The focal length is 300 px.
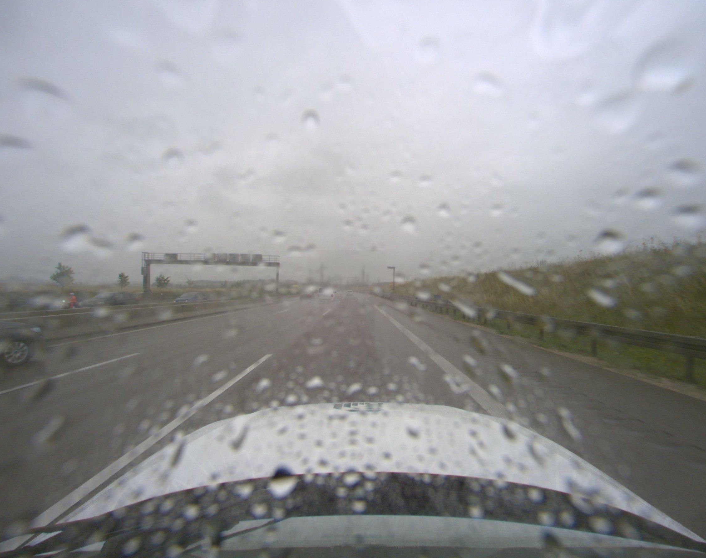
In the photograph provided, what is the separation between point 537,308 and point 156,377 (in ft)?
49.6

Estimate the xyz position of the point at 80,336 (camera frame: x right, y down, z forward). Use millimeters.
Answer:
(-10293, 2157, 11450)

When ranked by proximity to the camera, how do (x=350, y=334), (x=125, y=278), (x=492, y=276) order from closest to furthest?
(x=350, y=334) → (x=492, y=276) → (x=125, y=278)

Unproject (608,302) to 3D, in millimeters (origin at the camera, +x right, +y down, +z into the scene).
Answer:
(9369, 838, 11106)

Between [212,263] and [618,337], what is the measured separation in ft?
150

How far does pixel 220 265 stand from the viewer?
45.0 m

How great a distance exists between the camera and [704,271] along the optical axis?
9386 millimetres

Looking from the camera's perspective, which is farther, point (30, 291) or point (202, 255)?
point (202, 255)

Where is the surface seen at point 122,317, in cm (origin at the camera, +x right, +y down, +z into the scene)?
(-1025, 171, 1351)

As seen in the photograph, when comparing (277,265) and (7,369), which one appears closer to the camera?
(7,369)

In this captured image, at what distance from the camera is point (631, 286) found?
11.1 m

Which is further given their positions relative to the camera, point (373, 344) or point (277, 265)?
point (277, 265)

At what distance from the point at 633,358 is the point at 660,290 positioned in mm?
5383

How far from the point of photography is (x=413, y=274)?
2553 centimetres

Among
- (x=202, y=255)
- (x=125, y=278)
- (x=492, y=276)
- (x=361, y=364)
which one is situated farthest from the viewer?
(x=125, y=278)

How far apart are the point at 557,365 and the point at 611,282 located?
9.66 meters

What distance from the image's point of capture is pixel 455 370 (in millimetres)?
5562

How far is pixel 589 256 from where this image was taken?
51.3 feet

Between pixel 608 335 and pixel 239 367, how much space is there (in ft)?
24.7

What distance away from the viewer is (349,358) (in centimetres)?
677

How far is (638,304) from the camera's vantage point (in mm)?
9848

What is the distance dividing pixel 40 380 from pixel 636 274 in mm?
17330

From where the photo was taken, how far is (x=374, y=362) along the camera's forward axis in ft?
20.8
